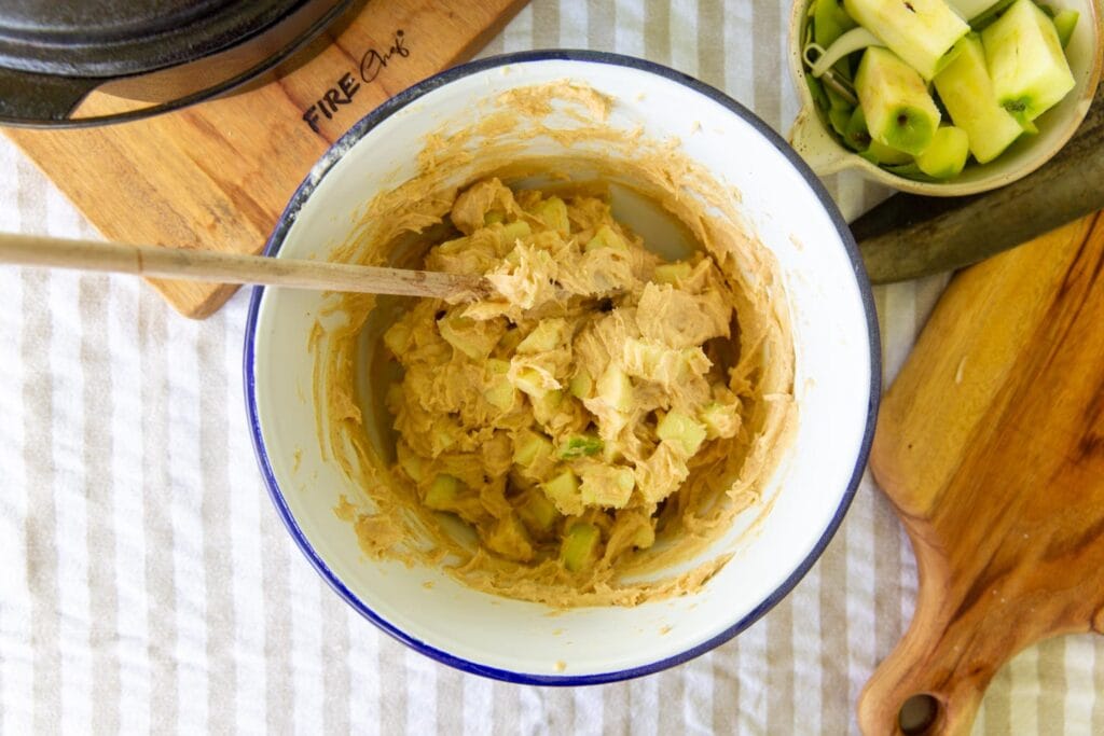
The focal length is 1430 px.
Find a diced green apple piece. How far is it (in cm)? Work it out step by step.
Location: (976, 101)
Endpoints: (958, 42), (996, 156)
Apparent span = √((996 - 958)² + (156 - 42)²) = 120 px
Real span ≈ 5.3 cm
Distance = focal length × real span / apparent span = 1430 × 5.3 / 120 = 63.2 cm
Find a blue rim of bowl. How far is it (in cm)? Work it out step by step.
Location: (588, 58)
Endpoints: (442, 72), (689, 658)
Apparent span = √((689 - 442)² + (658 - 72)²) = 636 px
Real span ≈ 24.4 cm
Distance = focal length × real span / apparent span = 1430 × 24.4 / 636 = 54.9 cm
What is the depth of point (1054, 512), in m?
0.664
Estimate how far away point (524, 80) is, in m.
0.550
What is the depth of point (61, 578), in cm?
67.9
